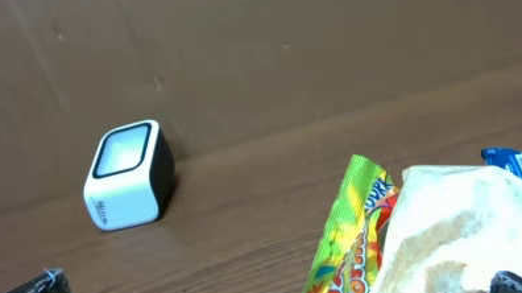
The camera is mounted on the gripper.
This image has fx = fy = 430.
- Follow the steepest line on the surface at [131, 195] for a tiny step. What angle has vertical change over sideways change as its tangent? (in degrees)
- 82 degrees
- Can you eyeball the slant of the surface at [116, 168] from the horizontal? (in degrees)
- 17 degrees
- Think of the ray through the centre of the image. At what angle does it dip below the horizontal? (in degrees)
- 24 degrees
